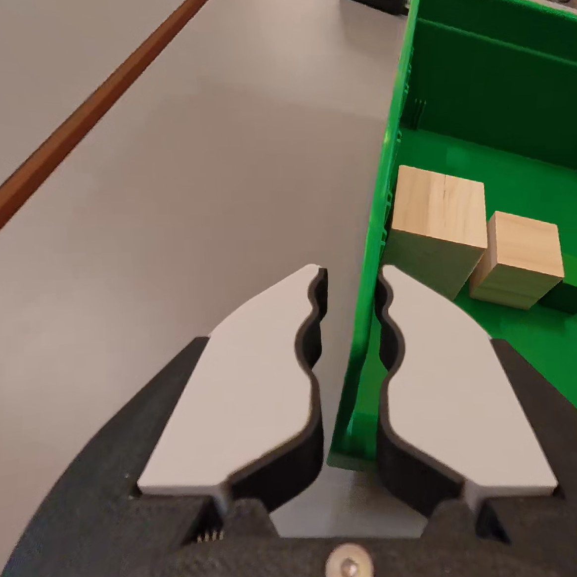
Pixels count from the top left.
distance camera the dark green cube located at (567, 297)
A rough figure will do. 21 centimetres
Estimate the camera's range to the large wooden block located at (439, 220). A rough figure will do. 20 centimetres
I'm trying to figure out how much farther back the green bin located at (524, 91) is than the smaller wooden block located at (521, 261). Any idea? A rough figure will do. 8 centimetres
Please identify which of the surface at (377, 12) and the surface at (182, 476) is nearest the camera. the surface at (182, 476)
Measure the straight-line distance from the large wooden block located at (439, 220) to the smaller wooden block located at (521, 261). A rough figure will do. 5 centimetres
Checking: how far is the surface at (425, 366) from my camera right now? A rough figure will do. 8 centimetres
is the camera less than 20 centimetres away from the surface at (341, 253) no
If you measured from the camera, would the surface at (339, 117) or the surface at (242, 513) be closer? the surface at (242, 513)
